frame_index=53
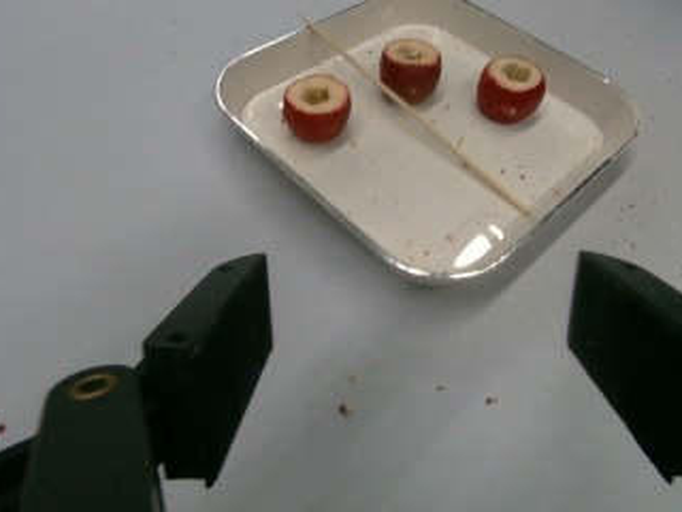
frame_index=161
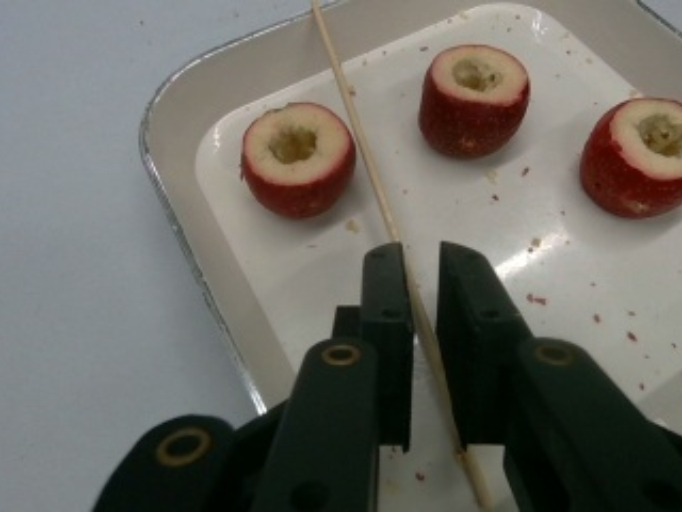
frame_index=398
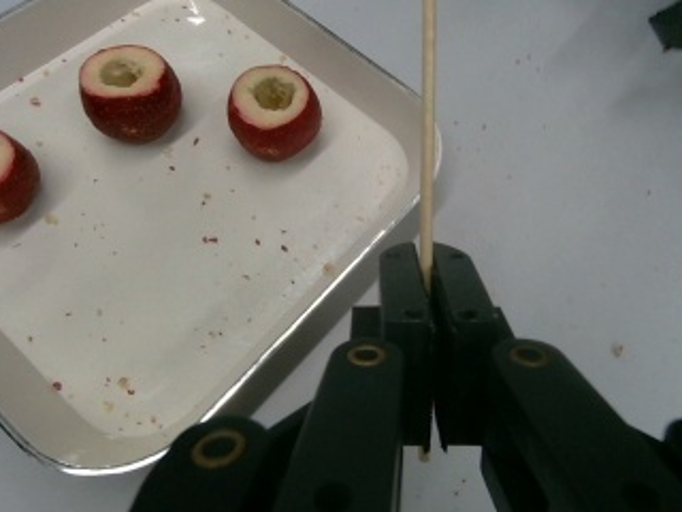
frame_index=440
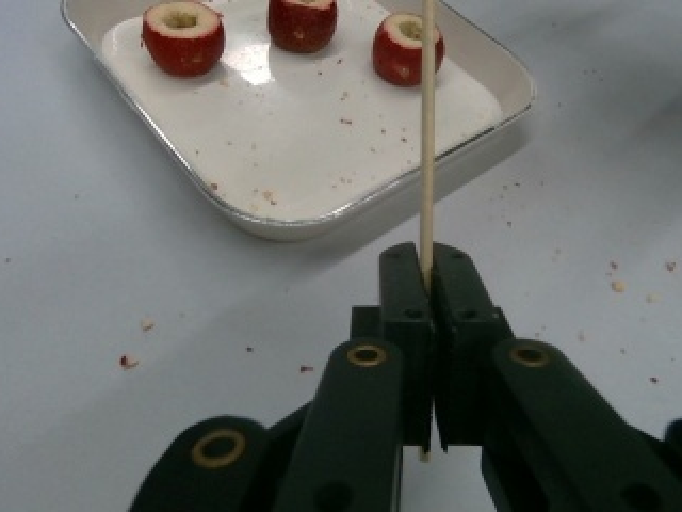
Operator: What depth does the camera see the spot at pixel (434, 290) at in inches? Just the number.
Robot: 3
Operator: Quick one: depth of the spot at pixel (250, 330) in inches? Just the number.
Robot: 5
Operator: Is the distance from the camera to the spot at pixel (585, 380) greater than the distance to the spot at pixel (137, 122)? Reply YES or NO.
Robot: NO
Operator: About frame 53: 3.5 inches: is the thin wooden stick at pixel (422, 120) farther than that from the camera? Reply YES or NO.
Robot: YES
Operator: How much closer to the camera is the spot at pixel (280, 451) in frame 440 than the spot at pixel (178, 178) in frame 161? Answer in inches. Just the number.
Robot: 3
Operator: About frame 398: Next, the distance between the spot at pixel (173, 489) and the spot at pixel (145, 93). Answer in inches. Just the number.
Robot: 5
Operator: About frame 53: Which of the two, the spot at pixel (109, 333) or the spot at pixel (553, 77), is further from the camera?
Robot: spot at pixel (553, 77)
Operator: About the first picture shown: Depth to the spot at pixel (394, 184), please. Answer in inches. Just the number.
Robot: 8
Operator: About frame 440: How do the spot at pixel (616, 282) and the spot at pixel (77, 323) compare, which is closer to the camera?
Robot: spot at pixel (77, 323)
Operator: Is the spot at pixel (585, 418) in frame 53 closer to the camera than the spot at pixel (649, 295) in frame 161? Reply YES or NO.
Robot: NO
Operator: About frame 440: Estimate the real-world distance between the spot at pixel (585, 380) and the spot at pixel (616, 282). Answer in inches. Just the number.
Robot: 5
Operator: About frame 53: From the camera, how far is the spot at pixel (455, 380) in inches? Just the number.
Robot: 6
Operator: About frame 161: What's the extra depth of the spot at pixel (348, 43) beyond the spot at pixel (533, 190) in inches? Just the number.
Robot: 1
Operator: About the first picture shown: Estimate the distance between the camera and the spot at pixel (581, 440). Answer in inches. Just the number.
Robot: 5
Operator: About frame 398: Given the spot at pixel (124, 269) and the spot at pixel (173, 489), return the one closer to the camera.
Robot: spot at pixel (173, 489)
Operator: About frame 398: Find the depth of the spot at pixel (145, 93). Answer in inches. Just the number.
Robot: 6
